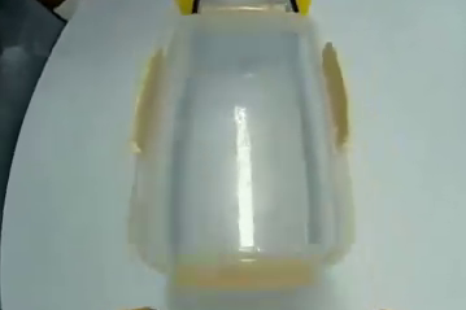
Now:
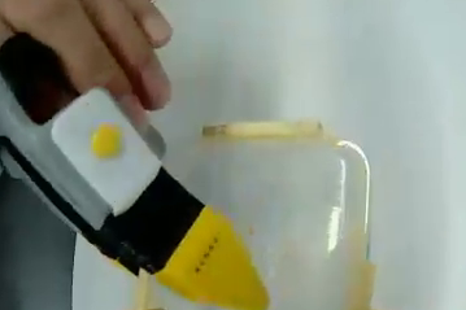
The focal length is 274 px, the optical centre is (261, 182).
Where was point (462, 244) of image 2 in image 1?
[375, 118]
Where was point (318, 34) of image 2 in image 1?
[254, 0]
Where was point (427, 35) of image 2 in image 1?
[333, 6]
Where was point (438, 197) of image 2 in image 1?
[349, 90]
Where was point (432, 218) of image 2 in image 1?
[348, 101]
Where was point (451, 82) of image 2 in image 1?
[350, 31]
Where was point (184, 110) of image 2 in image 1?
[143, 43]
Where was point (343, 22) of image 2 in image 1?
out of view
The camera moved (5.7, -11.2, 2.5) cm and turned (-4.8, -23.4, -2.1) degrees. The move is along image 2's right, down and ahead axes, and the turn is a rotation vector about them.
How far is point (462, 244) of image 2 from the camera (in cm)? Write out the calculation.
In image 1: (375, 118)
Lens distortion: too large to triangulate
Depth ≈ 14.2 cm
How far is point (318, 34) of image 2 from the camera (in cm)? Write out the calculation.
In image 1: (254, 0)
Lens distortion: too large to triangulate
Depth ≈ 22.0 cm
